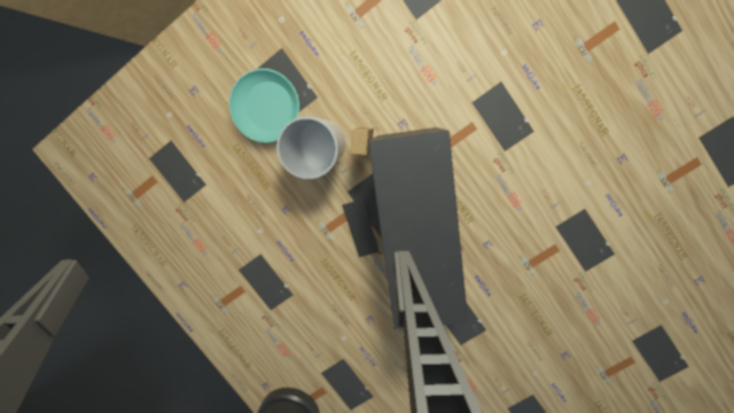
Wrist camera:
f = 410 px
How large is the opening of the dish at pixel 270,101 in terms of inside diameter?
82 mm

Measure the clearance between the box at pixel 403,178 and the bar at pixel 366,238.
18 mm

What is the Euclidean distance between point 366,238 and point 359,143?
155 mm

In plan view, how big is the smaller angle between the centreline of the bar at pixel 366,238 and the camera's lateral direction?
73°

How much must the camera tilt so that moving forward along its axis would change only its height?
13°

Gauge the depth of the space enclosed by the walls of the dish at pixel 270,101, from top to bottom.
19 mm

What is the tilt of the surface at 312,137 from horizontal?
0°

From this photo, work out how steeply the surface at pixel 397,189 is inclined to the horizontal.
0°

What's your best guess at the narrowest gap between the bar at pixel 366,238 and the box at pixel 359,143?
64 mm

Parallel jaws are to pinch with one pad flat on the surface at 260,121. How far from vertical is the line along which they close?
2°

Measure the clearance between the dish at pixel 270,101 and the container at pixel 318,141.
7 mm

